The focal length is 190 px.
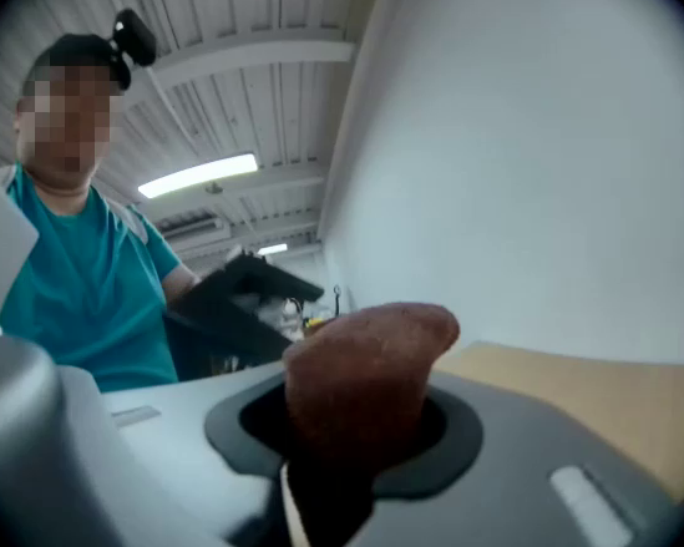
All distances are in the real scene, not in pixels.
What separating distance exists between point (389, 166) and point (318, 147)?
1504mm

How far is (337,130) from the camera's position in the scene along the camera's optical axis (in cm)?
157.8

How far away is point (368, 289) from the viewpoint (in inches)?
87.53

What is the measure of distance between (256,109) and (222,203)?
1977 millimetres

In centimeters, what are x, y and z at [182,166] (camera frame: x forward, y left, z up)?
(173.4, 198.5, 132.8)

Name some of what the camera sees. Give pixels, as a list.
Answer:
- cloth (360, 369)

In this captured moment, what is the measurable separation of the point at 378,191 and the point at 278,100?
1.34 meters

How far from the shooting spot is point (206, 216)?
3.08m

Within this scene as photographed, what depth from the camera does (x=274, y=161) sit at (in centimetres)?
226.2

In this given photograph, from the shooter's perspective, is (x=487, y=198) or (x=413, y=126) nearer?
(x=487, y=198)

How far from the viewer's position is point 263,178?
2302 mm

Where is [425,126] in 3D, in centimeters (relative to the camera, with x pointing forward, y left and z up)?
(75.9, -42.0, 74.1)

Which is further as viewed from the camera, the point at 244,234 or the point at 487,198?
the point at 244,234

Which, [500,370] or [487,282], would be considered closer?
[500,370]

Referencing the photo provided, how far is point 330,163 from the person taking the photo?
209.1 centimetres

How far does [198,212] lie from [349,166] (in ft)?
9.43

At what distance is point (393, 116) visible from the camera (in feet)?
3.14

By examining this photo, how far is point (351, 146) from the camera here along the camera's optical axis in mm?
1643
